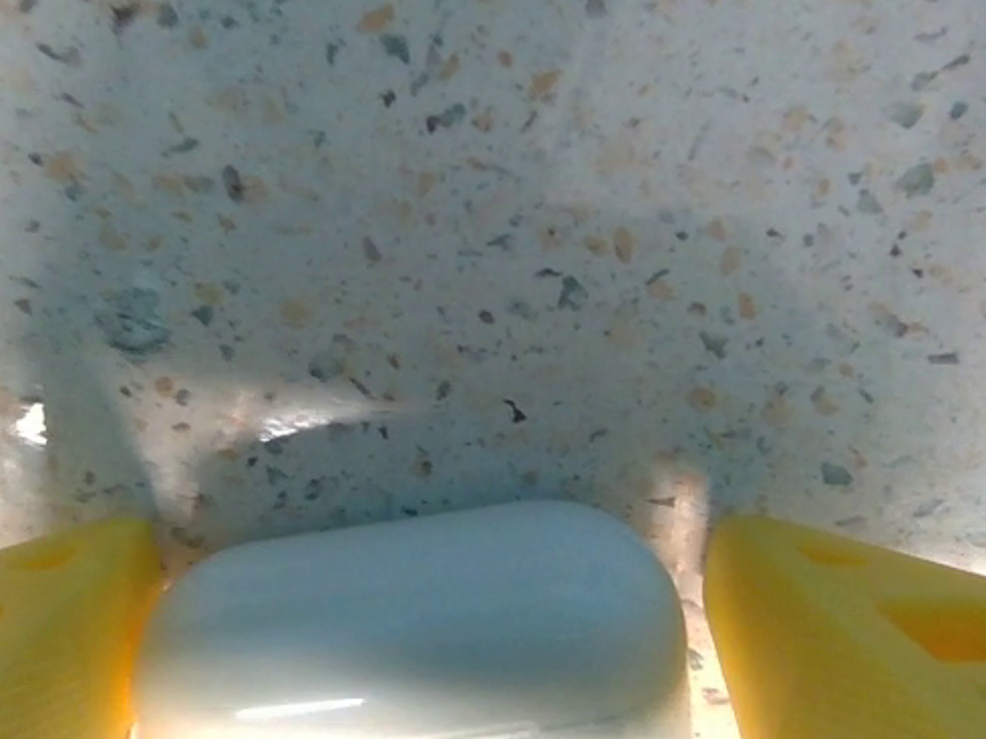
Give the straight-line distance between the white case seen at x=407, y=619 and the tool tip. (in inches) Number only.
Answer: 0.6
